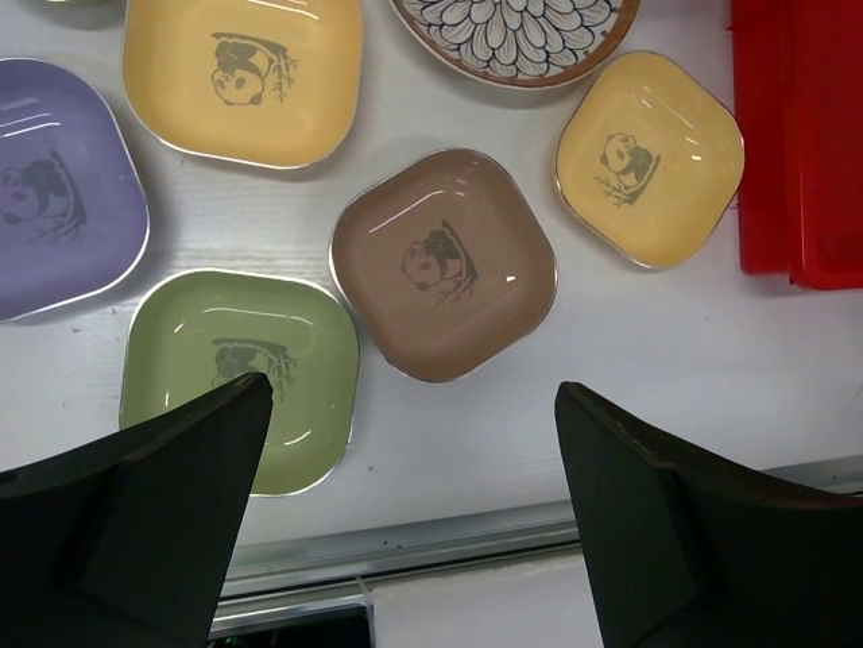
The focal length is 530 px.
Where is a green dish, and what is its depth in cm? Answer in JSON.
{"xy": [208, 327], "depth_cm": 36.0}
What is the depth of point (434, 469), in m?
0.401
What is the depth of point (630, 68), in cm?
39.7
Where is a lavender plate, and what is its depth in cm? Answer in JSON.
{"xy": [73, 203], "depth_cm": 34.1}
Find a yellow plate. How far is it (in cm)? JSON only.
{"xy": [250, 81], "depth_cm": 36.2}
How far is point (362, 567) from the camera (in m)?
0.403
